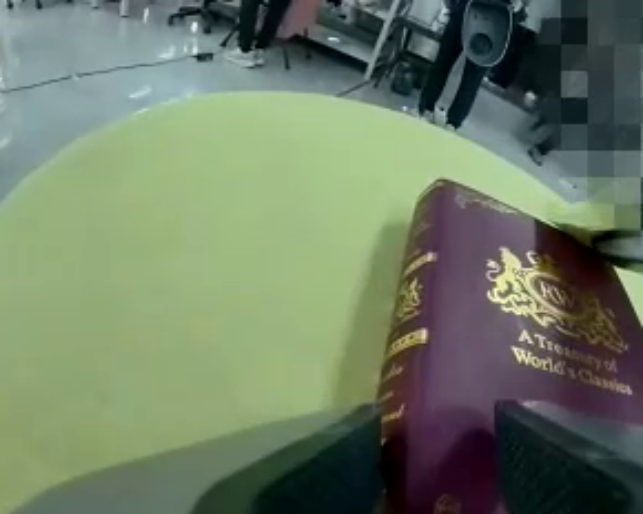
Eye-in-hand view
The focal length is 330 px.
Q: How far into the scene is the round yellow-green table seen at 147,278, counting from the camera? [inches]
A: 6.3 in.
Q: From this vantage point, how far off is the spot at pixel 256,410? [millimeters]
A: 131 mm.
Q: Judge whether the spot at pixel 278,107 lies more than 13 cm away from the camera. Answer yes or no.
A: yes
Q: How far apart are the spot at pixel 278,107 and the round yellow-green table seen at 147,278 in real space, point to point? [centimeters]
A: My estimate is 21.4 cm.
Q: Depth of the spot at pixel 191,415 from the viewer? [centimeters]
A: 12.4 cm, roughly.
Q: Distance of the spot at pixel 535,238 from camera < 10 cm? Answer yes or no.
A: no
